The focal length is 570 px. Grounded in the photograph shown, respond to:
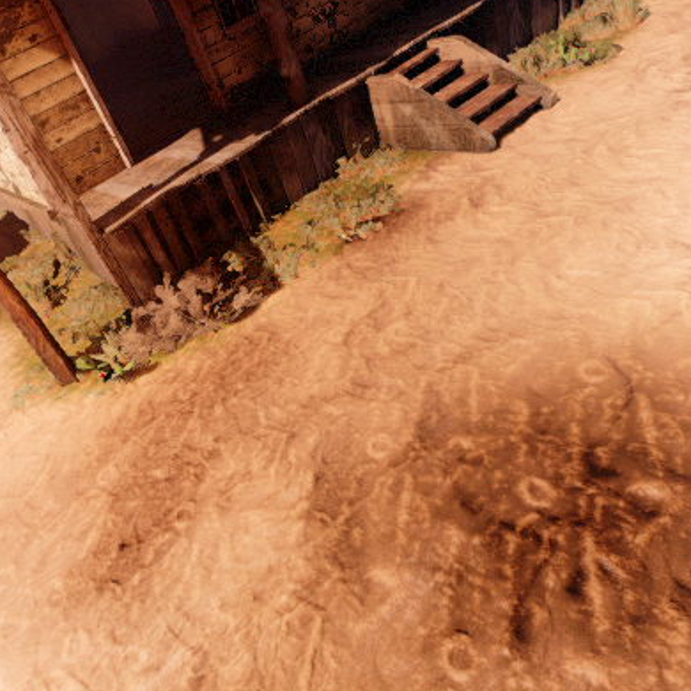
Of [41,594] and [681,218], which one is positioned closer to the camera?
[41,594]

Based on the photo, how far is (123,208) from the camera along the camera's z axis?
626cm

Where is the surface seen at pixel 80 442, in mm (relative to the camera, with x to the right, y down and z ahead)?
(-2348, 857, 4732)

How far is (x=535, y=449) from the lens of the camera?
339 centimetres

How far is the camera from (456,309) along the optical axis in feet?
15.3

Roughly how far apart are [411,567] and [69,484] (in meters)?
2.88

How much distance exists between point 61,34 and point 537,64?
618 cm

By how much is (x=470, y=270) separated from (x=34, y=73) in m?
5.70

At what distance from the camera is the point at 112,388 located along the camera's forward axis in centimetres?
523

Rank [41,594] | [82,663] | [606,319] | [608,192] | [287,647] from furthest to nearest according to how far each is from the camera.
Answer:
[608,192] > [606,319] > [41,594] > [82,663] > [287,647]

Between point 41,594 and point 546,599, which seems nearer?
point 546,599

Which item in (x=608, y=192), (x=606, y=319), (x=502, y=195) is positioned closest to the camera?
(x=606, y=319)

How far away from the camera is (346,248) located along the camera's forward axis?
6055 mm

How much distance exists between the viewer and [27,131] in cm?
515

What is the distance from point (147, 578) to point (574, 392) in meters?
2.88

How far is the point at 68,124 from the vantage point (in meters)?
7.00

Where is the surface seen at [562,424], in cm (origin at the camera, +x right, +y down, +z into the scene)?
(125, 47, 349)

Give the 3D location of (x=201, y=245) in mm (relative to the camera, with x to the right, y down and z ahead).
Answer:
(-1740, -1175, 6625)

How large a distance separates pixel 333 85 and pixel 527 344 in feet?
16.1

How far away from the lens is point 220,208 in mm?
6971

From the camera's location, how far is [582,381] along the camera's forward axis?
3.71m

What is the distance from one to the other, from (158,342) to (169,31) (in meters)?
10.6

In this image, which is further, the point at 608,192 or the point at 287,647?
the point at 608,192
